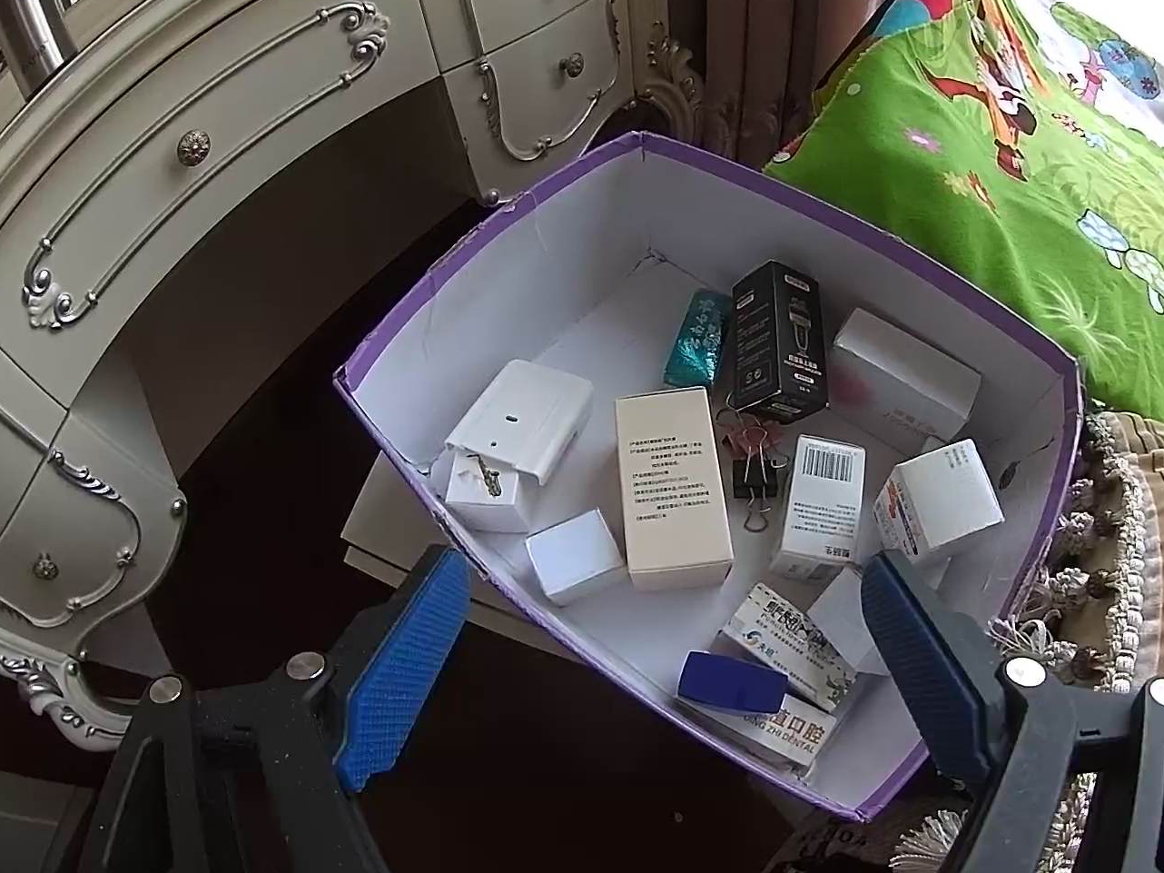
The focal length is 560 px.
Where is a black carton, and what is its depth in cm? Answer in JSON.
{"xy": [778, 339], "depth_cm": 29.8}
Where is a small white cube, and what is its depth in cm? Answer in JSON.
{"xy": [575, 555], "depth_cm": 26.9}
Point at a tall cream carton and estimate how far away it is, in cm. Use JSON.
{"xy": [674, 486], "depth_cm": 27.5}
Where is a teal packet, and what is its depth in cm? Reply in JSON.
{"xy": [699, 336], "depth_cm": 34.9}
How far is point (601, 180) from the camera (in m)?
0.335
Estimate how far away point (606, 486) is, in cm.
32.9
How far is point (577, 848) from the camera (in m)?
0.621
